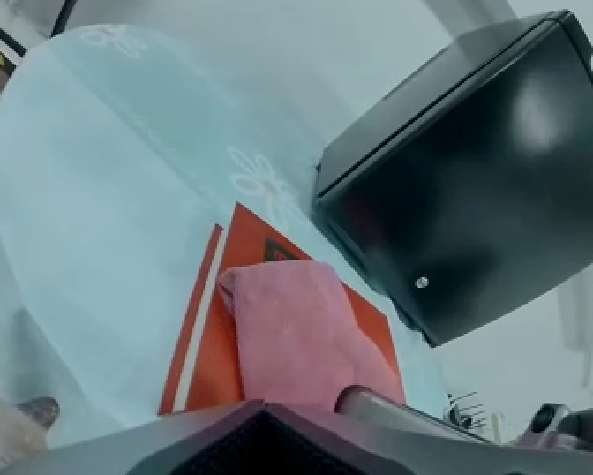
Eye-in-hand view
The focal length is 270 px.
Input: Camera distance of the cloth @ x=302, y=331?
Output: 15.7 centimeters.
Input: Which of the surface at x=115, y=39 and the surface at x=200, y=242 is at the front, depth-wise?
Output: The surface at x=200, y=242.
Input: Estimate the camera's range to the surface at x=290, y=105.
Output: 85.9 centimeters.
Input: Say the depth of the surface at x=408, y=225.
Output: 37.7 centimeters.
